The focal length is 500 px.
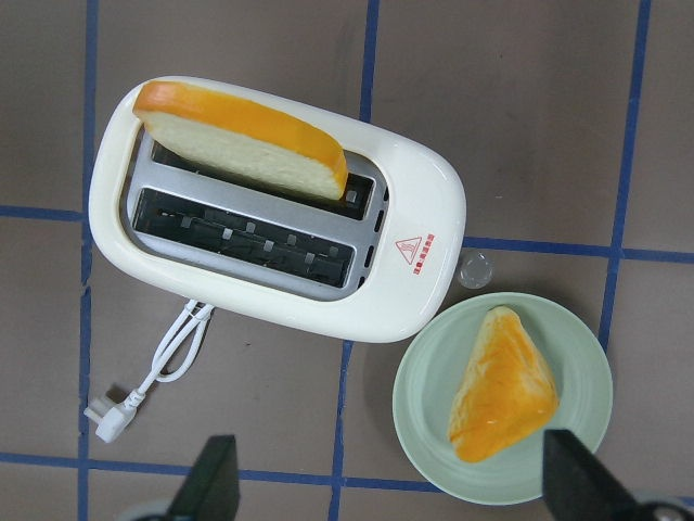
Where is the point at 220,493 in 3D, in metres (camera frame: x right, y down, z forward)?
(-0.034, 0.060, 0.128)

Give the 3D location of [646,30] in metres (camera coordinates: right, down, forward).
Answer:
(0.258, -0.199, 0.438)

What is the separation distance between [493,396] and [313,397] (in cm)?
16.5

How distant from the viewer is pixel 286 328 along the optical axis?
0.466 meters

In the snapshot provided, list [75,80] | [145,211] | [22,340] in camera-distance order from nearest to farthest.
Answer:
[145,211] < [75,80] < [22,340]

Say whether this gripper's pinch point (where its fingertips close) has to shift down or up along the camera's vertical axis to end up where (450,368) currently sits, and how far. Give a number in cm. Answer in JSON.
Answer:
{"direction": "down", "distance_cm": 4.4}

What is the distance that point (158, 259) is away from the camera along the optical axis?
28.9cm

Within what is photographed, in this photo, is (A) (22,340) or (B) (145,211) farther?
(A) (22,340)

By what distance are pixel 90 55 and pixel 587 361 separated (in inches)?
20.49

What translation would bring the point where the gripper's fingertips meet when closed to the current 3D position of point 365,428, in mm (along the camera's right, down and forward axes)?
(1, 103, 319)

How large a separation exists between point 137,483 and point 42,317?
0.598 ft

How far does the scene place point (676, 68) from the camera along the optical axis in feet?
1.451

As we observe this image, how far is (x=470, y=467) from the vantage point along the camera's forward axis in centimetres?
47.7

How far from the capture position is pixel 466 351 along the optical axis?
1.533ft

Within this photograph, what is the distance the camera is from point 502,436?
1.426ft

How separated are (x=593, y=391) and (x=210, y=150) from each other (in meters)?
0.399

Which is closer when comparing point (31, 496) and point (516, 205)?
point (516, 205)

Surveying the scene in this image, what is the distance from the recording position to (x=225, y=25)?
17.10 inches

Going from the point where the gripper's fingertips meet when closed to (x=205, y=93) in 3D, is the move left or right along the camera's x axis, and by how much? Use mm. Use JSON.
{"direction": "left", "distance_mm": 73}

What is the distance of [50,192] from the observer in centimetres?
45.0

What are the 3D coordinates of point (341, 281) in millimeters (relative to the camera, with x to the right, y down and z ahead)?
(-7, 15, 299)

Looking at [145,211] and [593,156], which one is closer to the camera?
[145,211]

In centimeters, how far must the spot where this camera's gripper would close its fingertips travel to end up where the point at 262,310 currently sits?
15.3

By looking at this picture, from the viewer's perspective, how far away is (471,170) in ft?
1.480

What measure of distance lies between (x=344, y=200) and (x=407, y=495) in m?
0.328

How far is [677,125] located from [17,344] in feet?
2.093

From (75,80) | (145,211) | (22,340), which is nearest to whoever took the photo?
(145,211)
